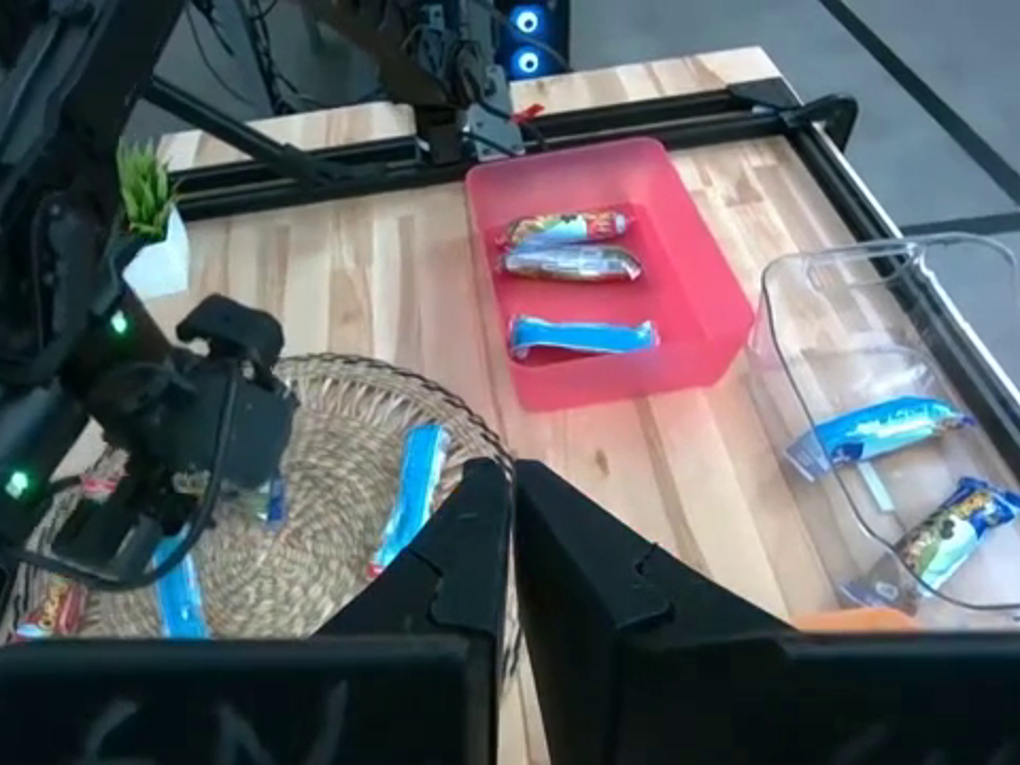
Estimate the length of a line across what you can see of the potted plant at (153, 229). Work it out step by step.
Actual size ≈ 14.3 cm
Opposite edges: (148, 142), (158, 295)
Size in the image = √((158 - 148)² + (295 - 142)²) = 153 px
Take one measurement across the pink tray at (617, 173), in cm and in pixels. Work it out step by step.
Actual size ≈ 19.4 cm
Opposite edges: (496, 291), (720, 253)
Size in the image = √((720 - 496)² + (291 - 253)²) = 227 px
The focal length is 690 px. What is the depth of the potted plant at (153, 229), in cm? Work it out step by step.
Depth = focal length × actual size / size in the image = 690 × 14.3 / 153 = 64.5 cm
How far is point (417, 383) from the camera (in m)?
0.576
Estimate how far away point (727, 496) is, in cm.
48.7
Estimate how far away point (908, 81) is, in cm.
223.6
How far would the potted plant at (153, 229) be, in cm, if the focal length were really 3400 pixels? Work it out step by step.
Depth = focal length × actual size / size in the image = 3400 × 14.3 / 153 = 317.8 cm
